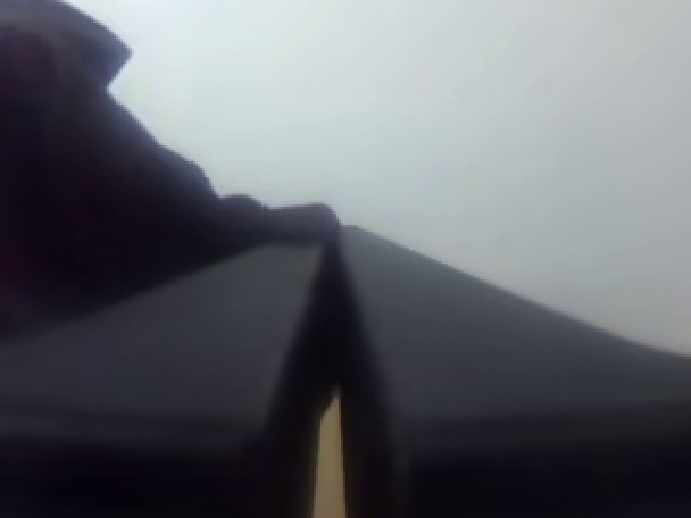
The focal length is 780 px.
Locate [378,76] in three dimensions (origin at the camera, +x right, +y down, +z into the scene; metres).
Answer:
(0.030, -0.166, 0.698)

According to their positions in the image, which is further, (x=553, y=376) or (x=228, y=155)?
(x=228, y=155)

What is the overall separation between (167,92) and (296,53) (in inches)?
6.81

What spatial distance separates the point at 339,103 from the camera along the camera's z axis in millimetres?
730

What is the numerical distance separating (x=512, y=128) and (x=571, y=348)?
2.103 ft

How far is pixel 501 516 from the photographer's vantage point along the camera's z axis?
0.140 feet

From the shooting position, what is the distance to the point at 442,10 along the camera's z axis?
63.7cm

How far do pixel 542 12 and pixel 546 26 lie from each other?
0.012 m

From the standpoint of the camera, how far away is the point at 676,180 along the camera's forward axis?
640 mm

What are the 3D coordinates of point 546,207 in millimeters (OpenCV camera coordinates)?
(185, -43, 706)

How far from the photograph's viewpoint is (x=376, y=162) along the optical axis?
750mm

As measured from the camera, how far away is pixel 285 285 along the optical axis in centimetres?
7.7

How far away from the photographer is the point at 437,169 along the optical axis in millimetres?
728

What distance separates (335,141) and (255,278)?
2.257 feet

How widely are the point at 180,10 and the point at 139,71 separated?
100mm

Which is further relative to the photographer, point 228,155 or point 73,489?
point 228,155

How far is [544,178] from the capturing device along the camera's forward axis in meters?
0.690

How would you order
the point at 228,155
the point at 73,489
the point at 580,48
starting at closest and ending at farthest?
the point at 73,489 → the point at 580,48 → the point at 228,155

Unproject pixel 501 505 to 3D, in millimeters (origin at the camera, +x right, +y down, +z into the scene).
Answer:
(9, 14, 43)

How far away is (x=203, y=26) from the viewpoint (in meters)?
0.745

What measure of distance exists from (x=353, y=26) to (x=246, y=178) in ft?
0.736

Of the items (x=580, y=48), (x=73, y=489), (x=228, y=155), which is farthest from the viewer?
(x=228, y=155)

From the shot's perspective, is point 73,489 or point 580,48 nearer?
point 73,489
